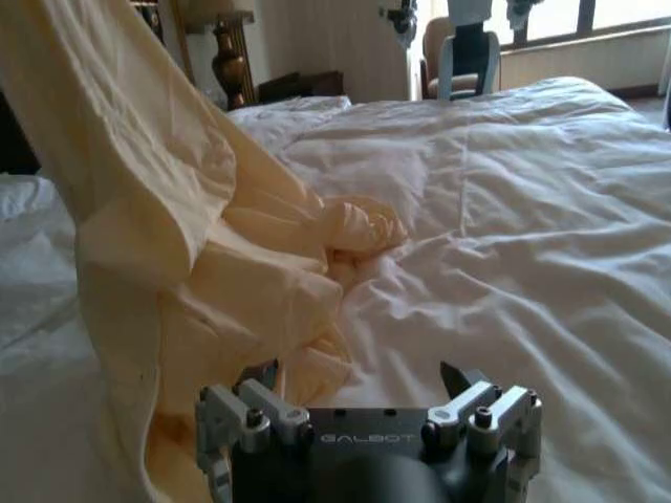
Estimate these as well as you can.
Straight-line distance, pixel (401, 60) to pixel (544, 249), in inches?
~121.2 in
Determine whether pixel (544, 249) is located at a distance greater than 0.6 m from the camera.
No.
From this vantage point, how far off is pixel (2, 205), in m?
Estimated at 1.063 m.
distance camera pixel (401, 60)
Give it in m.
It's roughly 3.167 m from the lens.
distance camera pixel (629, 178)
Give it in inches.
I'd estimate 21.5 in.
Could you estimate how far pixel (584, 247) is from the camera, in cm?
42.0 cm from the camera.
